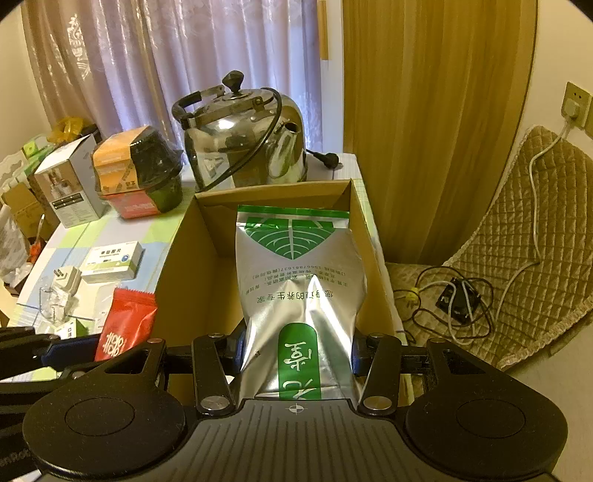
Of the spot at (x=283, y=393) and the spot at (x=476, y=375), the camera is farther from the spot at (x=283, y=393).
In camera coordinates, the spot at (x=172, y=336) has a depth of 10.3 inches.
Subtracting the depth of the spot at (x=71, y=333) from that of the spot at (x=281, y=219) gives -6.2 inches.
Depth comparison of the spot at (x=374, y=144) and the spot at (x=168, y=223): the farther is the spot at (x=374, y=144).
